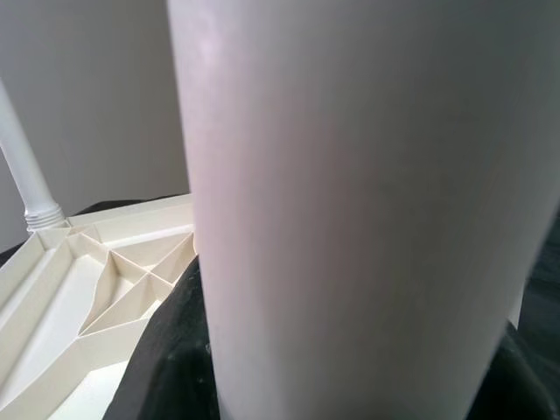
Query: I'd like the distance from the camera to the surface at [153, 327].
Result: 6.6 centimetres.
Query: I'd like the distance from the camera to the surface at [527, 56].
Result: 4.3 centimetres.
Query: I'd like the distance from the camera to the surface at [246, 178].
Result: 5.3 centimetres.
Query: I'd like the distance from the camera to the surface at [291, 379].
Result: 6.2 centimetres.
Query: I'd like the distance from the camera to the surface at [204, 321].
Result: 6.6 centimetres.
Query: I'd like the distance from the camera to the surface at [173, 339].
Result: 6.3 centimetres.
